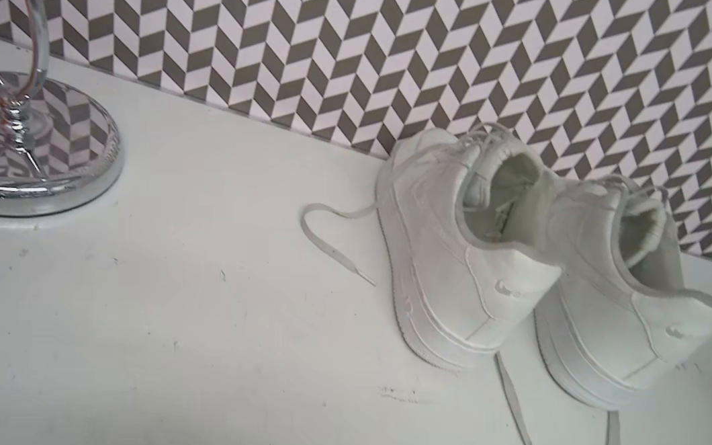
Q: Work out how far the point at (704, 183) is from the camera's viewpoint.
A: Approximately 66.8 centimeters.
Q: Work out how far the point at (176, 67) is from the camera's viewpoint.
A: Approximately 46.8 centimeters.
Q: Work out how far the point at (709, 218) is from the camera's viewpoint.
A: Approximately 70.8 centimeters.
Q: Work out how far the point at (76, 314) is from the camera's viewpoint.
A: Approximately 26.0 centimeters.
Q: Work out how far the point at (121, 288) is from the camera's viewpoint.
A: Approximately 28.7 centimeters.
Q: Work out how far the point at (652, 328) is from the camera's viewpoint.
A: Approximately 35.8 centimeters.
